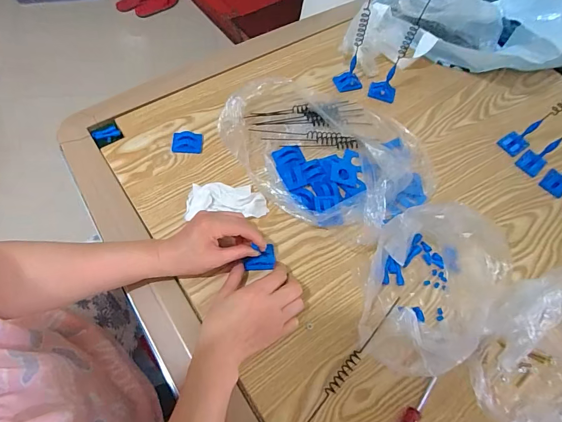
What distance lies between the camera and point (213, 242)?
40.7 cm

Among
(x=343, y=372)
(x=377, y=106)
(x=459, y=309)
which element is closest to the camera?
(x=343, y=372)

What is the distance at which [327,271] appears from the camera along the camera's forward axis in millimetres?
475

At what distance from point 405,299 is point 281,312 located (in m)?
0.169

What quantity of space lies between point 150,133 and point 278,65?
267 millimetres

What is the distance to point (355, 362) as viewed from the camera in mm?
421

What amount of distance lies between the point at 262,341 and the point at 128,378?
0.820 feet

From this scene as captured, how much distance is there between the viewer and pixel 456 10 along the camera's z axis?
2.065 feet

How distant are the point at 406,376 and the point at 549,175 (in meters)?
0.413

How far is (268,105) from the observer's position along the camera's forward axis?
60.0 centimetres

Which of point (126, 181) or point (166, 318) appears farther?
point (126, 181)

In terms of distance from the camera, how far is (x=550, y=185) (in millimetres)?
597

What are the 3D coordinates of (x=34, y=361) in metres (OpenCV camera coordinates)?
(-0.243, 0.148, 0.328)

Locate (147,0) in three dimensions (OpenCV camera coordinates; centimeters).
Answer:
(-73.5, -115.4, 189.0)

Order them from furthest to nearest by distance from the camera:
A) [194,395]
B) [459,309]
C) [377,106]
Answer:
[377,106] → [459,309] → [194,395]

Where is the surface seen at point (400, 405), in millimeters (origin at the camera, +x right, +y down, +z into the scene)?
(130, 216, 409)

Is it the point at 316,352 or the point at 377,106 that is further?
the point at 377,106

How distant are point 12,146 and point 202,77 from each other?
1.242 metres

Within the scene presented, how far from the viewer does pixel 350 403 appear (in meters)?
0.405

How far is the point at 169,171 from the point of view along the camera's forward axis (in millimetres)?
510

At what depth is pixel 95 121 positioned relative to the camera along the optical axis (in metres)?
0.535

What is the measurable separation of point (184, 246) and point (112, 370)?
0.255 meters

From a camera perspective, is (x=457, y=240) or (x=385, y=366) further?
(x=457, y=240)
